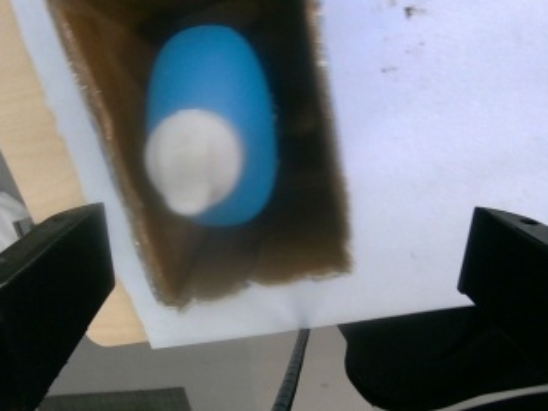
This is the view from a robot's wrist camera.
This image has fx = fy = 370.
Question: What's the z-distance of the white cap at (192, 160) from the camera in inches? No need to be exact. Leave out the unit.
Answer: 5

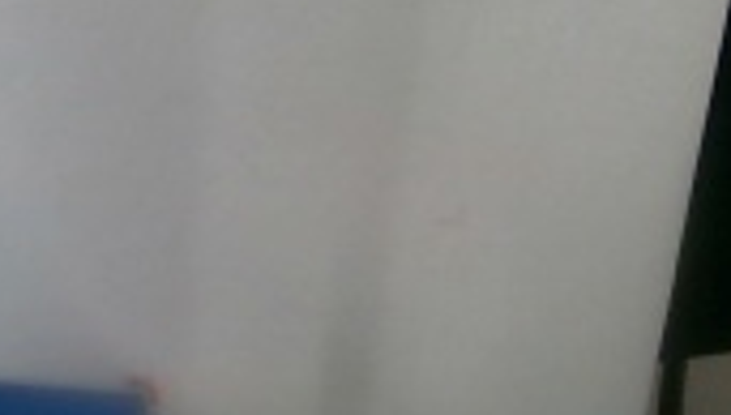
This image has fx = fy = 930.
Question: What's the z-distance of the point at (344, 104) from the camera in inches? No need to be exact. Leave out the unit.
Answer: 10

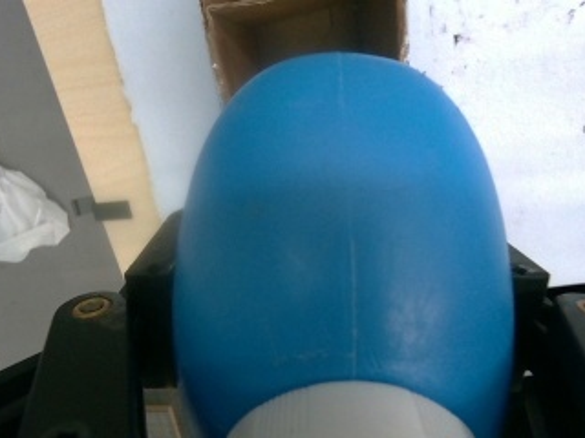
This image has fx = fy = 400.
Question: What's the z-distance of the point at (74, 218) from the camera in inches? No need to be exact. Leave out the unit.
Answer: 45

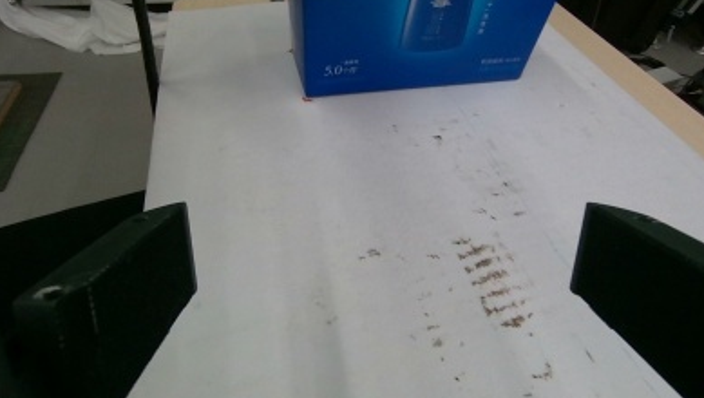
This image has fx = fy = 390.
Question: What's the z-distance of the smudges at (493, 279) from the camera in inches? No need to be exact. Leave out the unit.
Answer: 11

